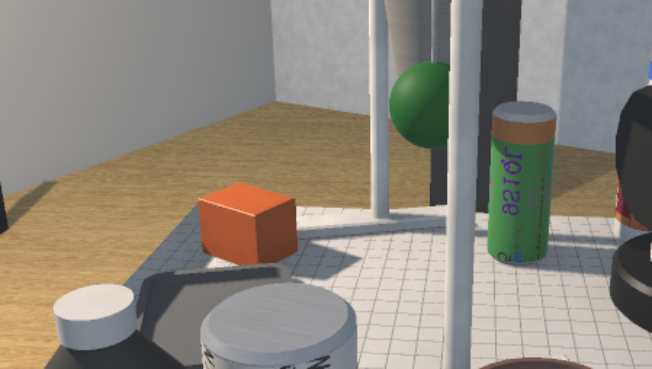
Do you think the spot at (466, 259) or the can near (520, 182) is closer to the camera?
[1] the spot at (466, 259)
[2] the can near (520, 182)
1
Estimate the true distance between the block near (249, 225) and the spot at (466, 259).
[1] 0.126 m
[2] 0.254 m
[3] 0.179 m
2
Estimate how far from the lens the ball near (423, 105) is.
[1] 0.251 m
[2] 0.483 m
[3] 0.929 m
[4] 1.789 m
2
